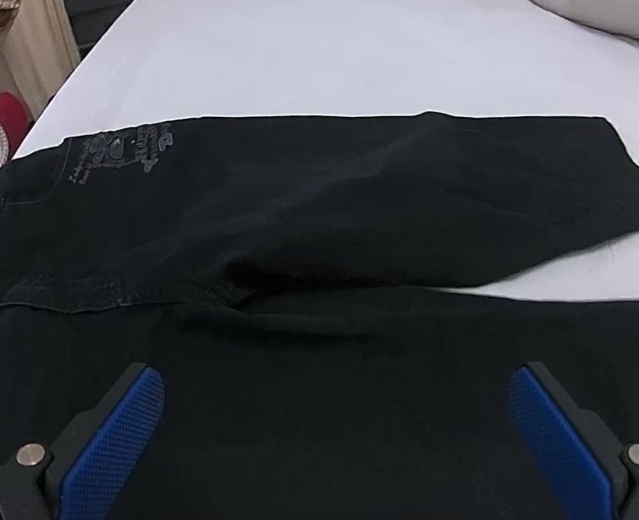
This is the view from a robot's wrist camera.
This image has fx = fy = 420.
Operator: What's the depth to the surface at (359, 5)?
Robot: About 69.5 cm
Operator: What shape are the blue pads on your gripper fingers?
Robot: They are long and narrow with rounded upper ends.
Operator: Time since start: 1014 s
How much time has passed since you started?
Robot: 1014 s
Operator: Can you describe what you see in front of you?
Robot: A pair of black pants is spread out on a flat white surface, with the two blue-padded fingers of my gripper in the foreground.
Operator: What's the camera's distance to the surface at (307, 133)?
Robot: About 37.3 cm
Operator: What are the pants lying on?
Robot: A white surface
Operator: I'm trying to figure out if the surface at (171, 511) or the surface at (478, 190) is closer to the camera. Which?
Robot: The surface at (171, 511)
